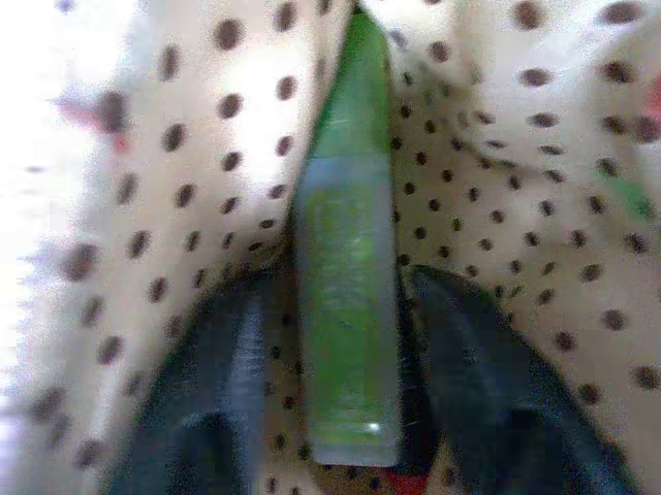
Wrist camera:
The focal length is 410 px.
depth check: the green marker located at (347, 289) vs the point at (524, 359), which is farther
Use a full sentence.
Of the green marker located at (347, 289) and the point at (524, 359), the more distant from the viewpoint is the green marker located at (347, 289).
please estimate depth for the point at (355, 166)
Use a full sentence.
Looking through the camera, the point at (355, 166) is about 8.8 cm away.
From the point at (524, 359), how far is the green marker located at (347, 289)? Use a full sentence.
Taking depth into account, the point at (524, 359) and the green marker located at (347, 289) are 3.8 cm apart.
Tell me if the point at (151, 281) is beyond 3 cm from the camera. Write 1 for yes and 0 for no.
1
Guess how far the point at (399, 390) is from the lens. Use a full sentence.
The point at (399, 390) has a depth from the camera of 9.3 cm.
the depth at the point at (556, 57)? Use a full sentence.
The point at (556, 57) lies at roughly 6.4 cm from the camera.
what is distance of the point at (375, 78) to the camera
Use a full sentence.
The point at (375, 78) sits 8.7 cm from the camera.
